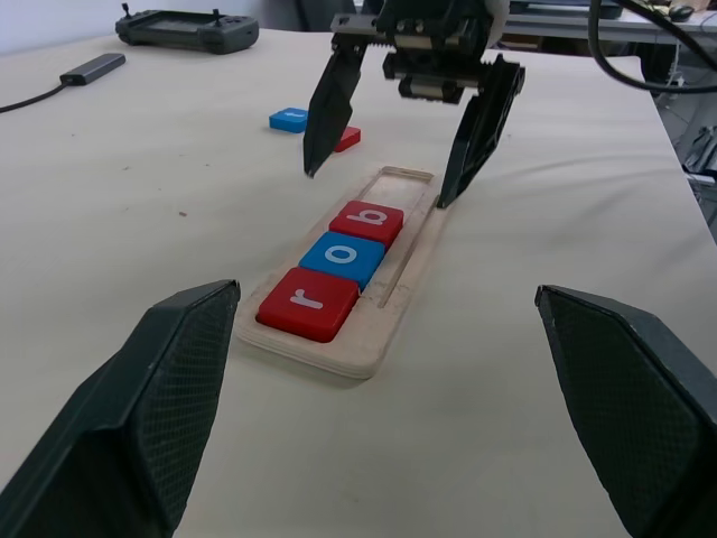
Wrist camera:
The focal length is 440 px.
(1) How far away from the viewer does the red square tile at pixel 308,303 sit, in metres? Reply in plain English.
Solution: The range from the camera to the red square tile at pixel 308,303 is 0.185 m.
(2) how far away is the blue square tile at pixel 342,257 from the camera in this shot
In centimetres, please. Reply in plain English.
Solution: The distance between the lens and the blue square tile at pixel 342,257 is 21.2 cm.
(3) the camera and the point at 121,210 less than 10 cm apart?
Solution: No
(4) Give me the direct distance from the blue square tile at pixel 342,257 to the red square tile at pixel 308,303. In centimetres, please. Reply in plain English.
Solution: As the crow flies, the blue square tile at pixel 342,257 to the red square tile at pixel 308,303 is 3.6 cm.
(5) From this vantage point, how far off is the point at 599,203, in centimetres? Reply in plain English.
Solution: From the lens, the point at 599,203 is about 28.6 cm away.
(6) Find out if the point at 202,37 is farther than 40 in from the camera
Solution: No
